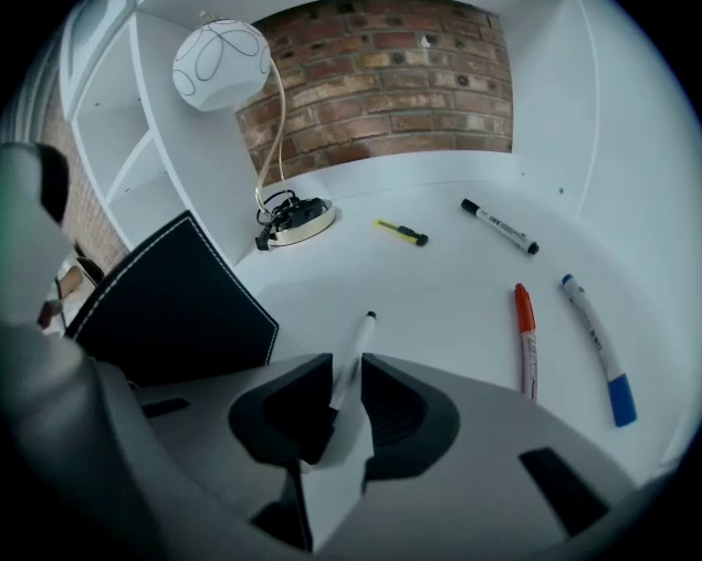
Q: Depth check: is the point at 324,265 in front of the black cap at pixel 372,315 from the camera's point of view? Write 1 for yes and 0 for no.
A: 0
Q: What is the Euclidean distance between the black cap at pixel 372,315 and the point at 369,327? Report lengths in cm. Roughly is fine. Number only.
A: 1
Q: Taking 67 cm as the threshold, is the point at 285,125 beyond it from the camera? Write 1 for yes and 0 for no.
A: 0
Q: Estimate how far from the lens the point at 337,137 is. Report lengths in cm. Roughly is fine. Number only.
A: 34
Q: The point at 369,327 and the point at 379,264: which one is nearer to the camera?
A: point at 369,327
Q: How far do you reckon the point at 285,125 is from the point at 379,264? Report lengths in cm. Roughly is fine. Number only.
A: 45
